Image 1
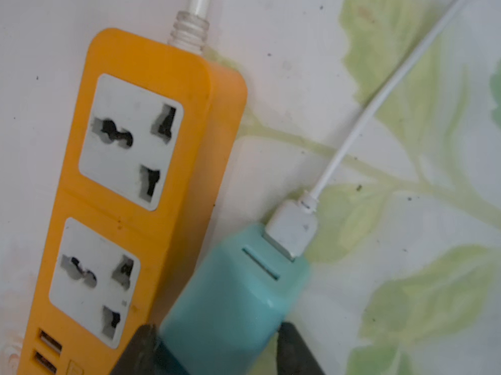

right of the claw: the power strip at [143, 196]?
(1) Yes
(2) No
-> 2
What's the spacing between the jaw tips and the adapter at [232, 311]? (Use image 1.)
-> 11 millimetres
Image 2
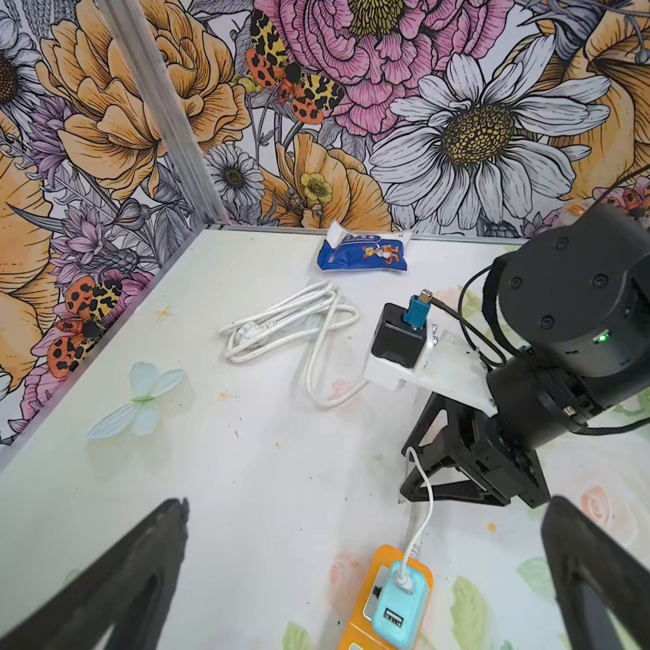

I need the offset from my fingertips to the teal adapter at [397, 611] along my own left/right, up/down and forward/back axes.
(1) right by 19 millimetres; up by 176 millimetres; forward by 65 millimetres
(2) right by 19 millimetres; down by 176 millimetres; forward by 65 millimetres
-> 2
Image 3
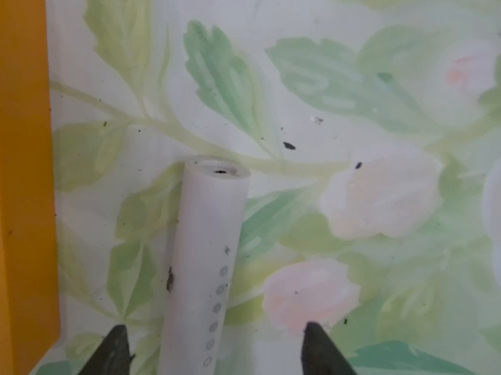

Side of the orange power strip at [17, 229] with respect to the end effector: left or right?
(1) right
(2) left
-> 2
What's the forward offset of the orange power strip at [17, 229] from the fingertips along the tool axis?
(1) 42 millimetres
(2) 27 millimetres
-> 1
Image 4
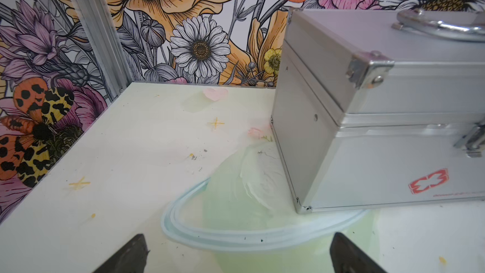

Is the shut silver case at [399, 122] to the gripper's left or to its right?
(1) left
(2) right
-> 2
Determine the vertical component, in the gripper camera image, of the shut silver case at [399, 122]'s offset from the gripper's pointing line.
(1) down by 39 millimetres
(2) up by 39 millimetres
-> 2
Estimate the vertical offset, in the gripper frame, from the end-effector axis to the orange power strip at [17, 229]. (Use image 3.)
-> up by 5 millimetres
